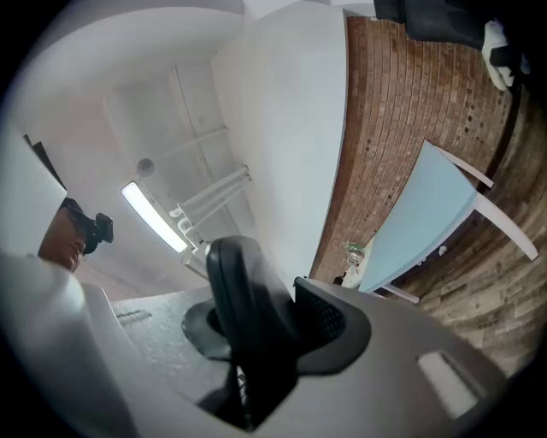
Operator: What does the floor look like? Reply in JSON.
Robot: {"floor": "brown, wood-look planks"}
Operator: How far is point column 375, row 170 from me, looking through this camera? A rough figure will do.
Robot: 38 inches
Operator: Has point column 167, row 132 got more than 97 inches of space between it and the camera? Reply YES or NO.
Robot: NO
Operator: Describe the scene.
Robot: A tilted fisheye view shows a room with white walls, a lit ceiling light and a brown wood-look floor. A pale table with light legs stands on the right, with some small items near its edge. A black gripper is in the foreground at the bottom, over a pale grey surface.
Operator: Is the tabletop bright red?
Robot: No, the tabletop is pale blue.
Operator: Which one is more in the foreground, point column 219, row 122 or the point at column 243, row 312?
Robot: The point at column 243, row 312
